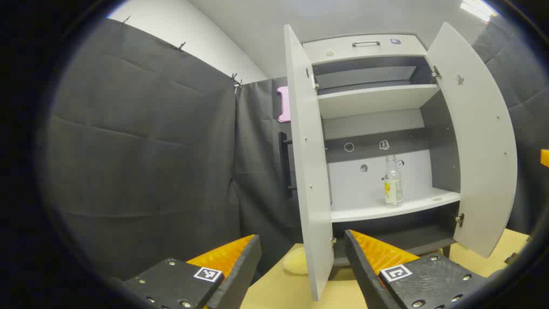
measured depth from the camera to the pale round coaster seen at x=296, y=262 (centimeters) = 68.2
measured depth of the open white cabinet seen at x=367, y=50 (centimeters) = 49.9
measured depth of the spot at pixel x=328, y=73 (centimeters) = 66.1
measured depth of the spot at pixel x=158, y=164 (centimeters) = 74.4
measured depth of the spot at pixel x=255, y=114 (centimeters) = 131.4
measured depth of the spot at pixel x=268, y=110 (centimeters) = 129.0
